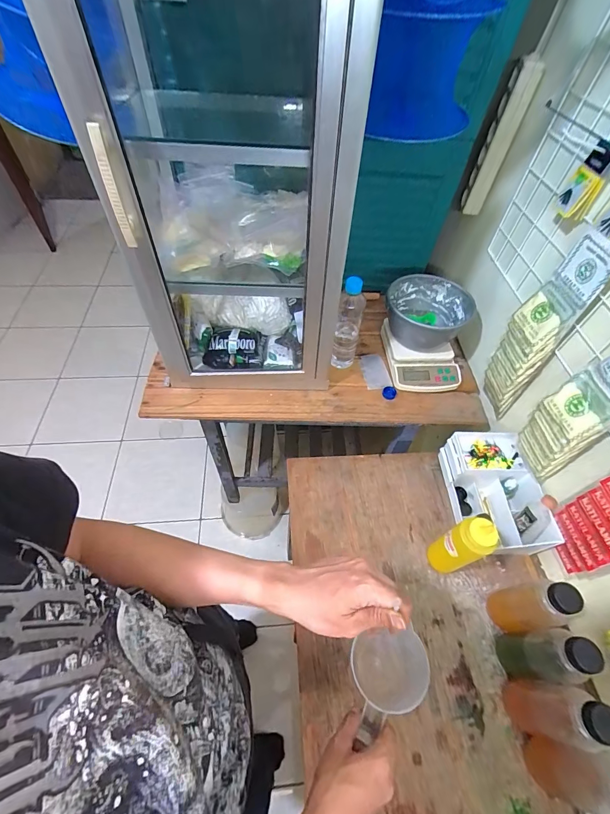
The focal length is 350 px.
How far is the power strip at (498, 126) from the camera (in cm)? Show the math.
Edge pixels: (537, 53), (464, 215)
Physical span ≈ 36.0 cm
Span in the image = sqrt((537 - 464)^2 + (215 - 53)^2) = 178 px
Distance from the camera = focal length * physical span / span in the image = 350 * 36.0 / 178 = 70.8 cm
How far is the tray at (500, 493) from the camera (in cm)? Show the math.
Edge pixels: (467, 431), (520, 553)
Physical span ≈ 27.6 cm
Span in the image = sqrt((520 - 467)^2 + (553 - 431)^2) = 133 px
Distance from the camera = focal length * physical span / span in the image = 350 * 27.6 / 133 = 72.6 cm
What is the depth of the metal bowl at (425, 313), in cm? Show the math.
Edge pixels: (386, 309), (476, 309)
Physical span ≈ 21.7 cm
Span in the image = 476 - 386 = 90 px
Distance from the camera = focal length * physical span / span in the image = 350 * 21.7 / 90 = 84.4 cm
